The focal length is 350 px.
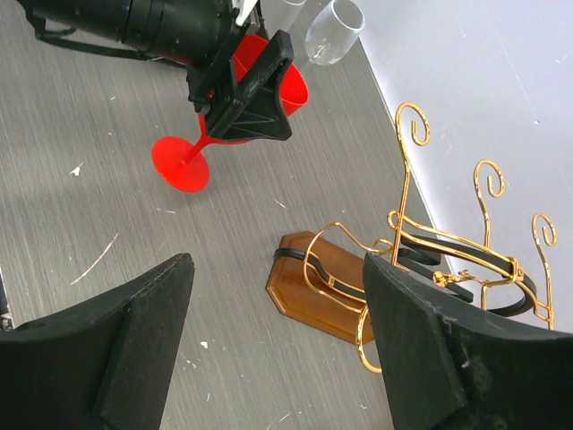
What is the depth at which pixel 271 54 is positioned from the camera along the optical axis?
0.759ft

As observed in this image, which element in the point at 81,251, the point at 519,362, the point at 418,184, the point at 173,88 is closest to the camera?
the point at 519,362

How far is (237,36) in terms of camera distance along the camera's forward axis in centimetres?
23.4

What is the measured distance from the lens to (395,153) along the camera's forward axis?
729mm

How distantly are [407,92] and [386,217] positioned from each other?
274 mm

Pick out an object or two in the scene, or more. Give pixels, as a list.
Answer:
- wine glass rack (406, 253)

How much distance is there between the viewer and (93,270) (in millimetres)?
429

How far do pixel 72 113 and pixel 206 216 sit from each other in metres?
0.224

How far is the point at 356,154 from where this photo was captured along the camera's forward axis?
0.679 meters

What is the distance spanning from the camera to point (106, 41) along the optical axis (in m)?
0.509

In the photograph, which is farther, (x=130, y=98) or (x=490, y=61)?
(x=490, y=61)

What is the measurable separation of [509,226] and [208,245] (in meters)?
0.523

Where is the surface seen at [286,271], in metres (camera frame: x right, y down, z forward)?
(0.008, 0.079, 0.529)

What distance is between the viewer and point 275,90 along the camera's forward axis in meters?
0.260

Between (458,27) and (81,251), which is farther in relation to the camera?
(458,27)

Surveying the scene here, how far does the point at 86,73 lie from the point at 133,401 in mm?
526

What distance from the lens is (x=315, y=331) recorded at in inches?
21.27

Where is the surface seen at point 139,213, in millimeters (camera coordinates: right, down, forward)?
(-191, -7, 471)
